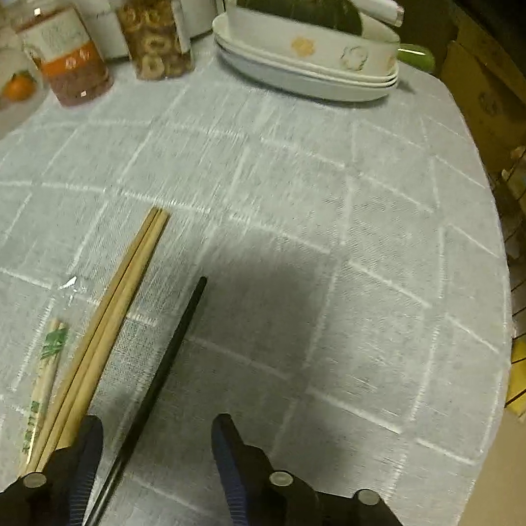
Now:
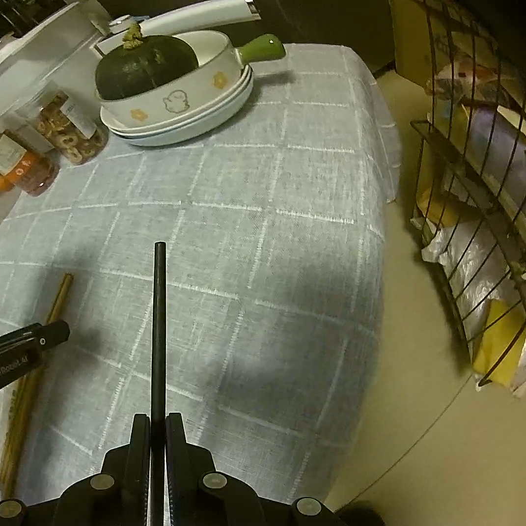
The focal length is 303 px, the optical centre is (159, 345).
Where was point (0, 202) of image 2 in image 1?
[5, 114]
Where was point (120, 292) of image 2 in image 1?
[278, 258]
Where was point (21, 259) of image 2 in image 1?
[48, 179]
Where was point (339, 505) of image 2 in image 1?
hidden
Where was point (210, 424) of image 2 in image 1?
[407, 463]
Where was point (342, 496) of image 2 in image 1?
hidden
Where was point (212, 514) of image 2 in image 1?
on the gripper
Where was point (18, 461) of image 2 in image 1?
hidden
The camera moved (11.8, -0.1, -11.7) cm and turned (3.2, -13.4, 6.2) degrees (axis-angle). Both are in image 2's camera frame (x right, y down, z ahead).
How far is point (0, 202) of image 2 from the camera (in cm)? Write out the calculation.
In image 1: (5, 114)
Lens distortion: too large to triangulate
Depth ≈ 40.3 cm
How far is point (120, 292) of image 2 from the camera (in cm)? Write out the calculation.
In image 1: (278, 258)
Lens distortion: too large to triangulate
Depth ≈ 24.4 cm
